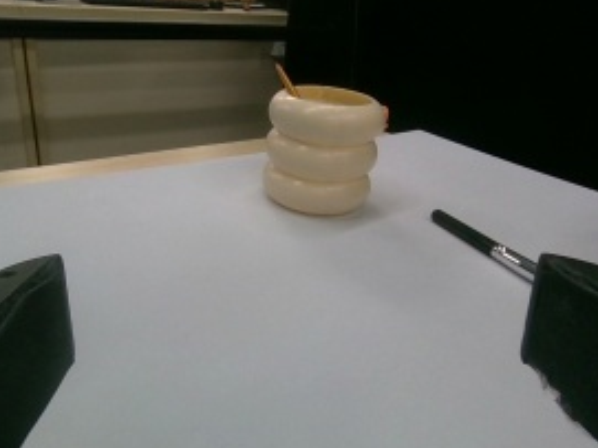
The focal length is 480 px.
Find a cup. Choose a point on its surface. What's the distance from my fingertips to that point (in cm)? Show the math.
Where the fingertips would meet: pixel (288, 272), depth ~ 11.4 cm
Cup: pixel (329, 122), depth ~ 39.1 cm
Ahead = object depth - fingertip depth = 39.1 - 11.4 = 27.7 cm
Right of the fingertips ~ 5.8 cm
Down from the fingertips ~ -10.4 cm
Distance = sqrt(ahead**2 + right**2 + down**2) = sqrt(27.7**2 + 5.8**2 + (-10.4)**2) = 30.2 cm
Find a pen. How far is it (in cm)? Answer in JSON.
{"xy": [482, 243], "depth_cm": 39.7}
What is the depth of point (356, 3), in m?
1.457
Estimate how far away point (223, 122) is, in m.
1.896
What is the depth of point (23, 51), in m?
1.382
